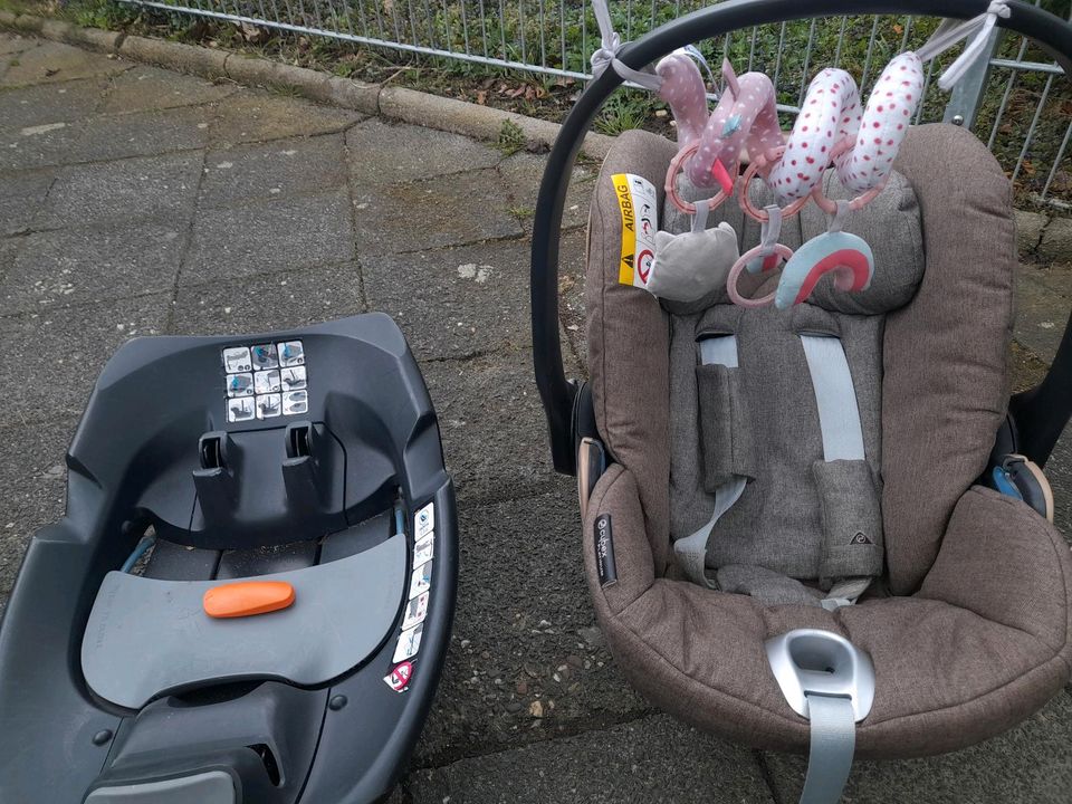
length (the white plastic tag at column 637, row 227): 0.105 meters
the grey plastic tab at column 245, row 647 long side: 0.298 meters
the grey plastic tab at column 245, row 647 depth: 0.963 meters
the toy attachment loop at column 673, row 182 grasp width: 0.054 meters
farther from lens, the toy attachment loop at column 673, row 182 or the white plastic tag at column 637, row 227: The white plastic tag
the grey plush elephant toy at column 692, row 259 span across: 0.088 meters
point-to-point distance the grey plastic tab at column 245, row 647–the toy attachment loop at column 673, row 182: 0.559 meters
